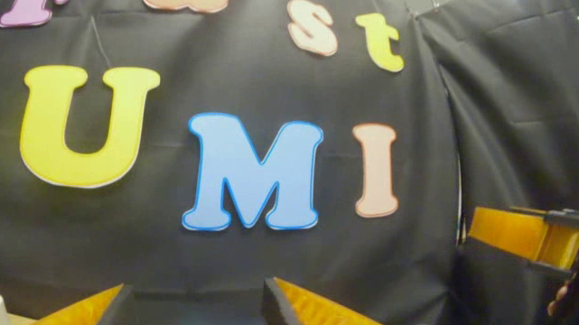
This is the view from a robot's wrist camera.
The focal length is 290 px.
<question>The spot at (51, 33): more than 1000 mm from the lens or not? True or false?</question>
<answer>False</answer>
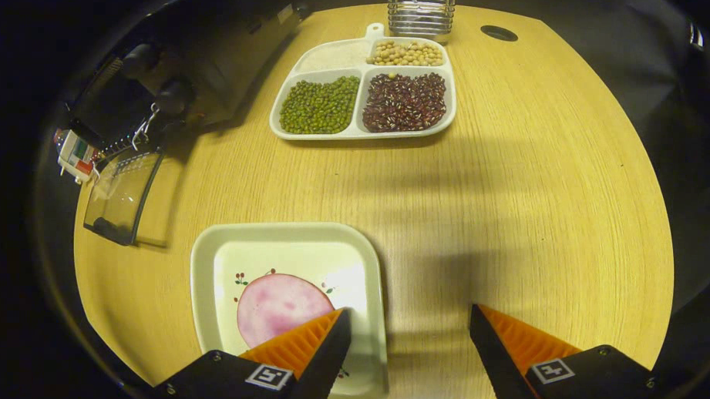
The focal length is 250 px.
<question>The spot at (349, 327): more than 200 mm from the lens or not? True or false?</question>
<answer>False</answer>
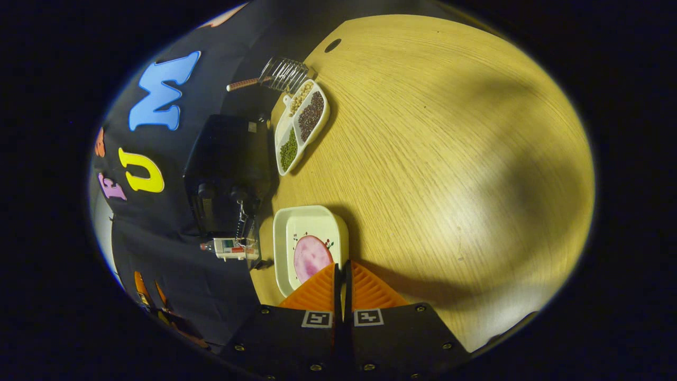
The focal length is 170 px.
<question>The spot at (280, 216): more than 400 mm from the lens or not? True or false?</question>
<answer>False</answer>
